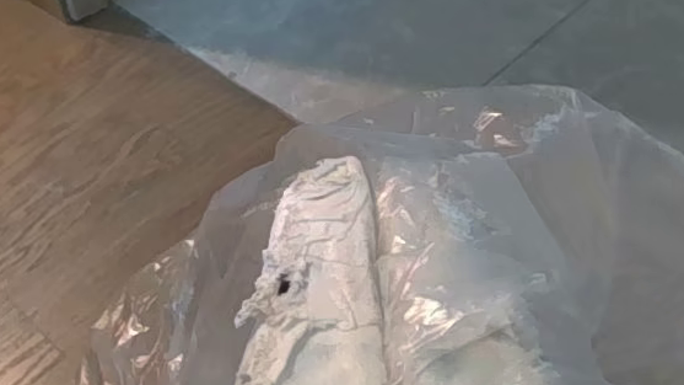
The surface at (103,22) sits 127 centimeters from the camera.
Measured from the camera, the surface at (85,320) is 90 centimeters away.
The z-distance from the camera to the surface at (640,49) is 124 centimeters.
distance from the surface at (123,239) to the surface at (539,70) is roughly 65 centimeters
